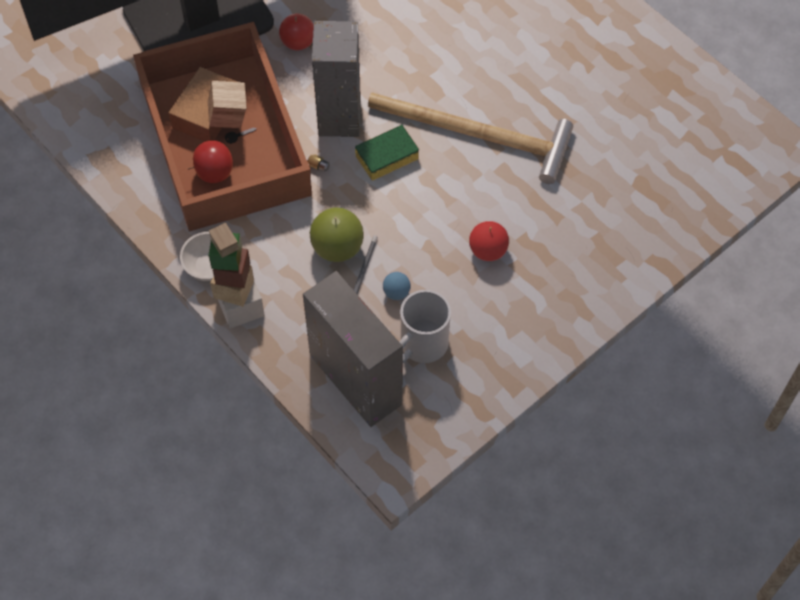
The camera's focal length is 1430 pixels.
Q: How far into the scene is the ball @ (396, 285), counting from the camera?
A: ~2.11 metres
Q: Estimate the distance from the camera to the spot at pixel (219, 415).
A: ~3.06 metres
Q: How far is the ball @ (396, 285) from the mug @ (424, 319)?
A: ~0.07 metres
